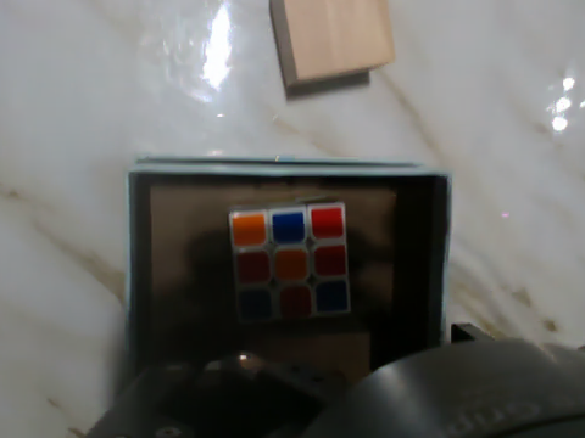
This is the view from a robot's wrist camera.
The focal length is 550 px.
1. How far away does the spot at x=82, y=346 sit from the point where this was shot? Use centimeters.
31.3 cm, roughly.
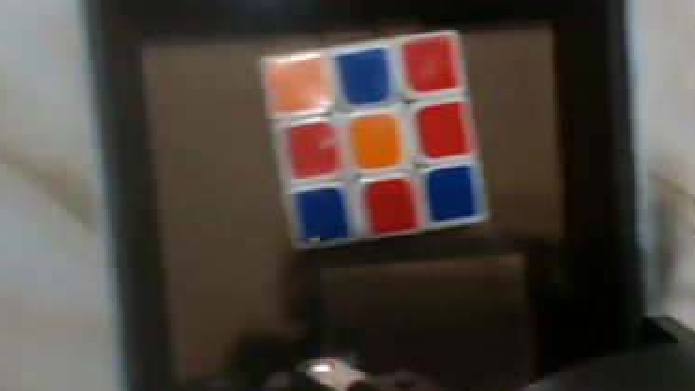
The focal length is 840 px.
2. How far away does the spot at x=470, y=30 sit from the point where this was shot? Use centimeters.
28.9 cm, roughly.
